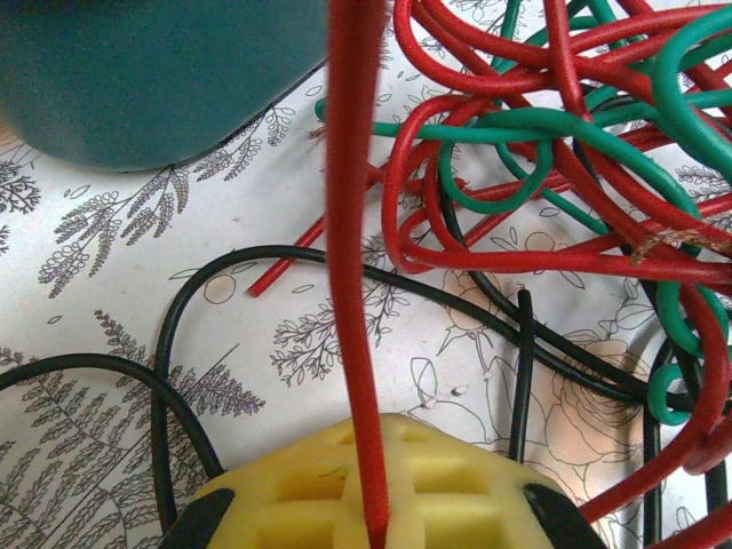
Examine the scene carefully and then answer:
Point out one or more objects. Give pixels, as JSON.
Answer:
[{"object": "red cable", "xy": [352, 229]}]

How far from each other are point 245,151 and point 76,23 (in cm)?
5.8

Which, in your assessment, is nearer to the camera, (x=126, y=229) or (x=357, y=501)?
(x=357, y=501)

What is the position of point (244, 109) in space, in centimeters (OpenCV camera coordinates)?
(-3.6, -4.7, 12.6)

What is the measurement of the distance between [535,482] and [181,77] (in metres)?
0.109

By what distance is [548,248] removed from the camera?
0.404 feet

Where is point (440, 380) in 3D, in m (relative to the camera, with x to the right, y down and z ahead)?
(0.017, 0.025, 0.106)

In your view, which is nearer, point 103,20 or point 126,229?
point 103,20

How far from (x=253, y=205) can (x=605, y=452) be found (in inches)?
4.27

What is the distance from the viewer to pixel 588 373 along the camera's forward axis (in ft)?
0.350

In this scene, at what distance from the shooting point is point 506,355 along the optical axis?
4.30 inches

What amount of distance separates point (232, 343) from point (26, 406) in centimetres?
4.7

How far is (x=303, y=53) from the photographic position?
13.3 cm

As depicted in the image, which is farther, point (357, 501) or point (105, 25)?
point (105, 25)

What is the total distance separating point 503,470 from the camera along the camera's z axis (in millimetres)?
67

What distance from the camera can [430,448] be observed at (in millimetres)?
75

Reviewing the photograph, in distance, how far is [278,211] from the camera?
12.6 centimetres

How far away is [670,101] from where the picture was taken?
0.208ft
